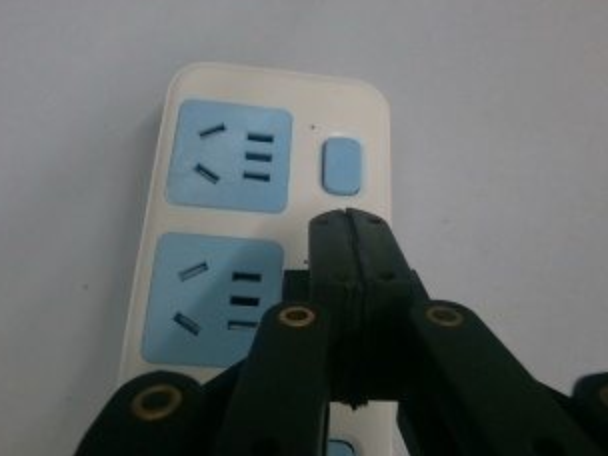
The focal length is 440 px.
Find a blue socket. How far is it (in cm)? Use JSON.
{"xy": [217, 299], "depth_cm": 11.5}
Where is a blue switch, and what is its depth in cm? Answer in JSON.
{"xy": [343, 165], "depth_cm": 13.1}
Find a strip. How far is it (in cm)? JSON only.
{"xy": [269, 189], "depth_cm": 12.6}
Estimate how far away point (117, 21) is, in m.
0.17
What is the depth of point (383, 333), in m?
0.08
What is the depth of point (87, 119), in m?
0.16
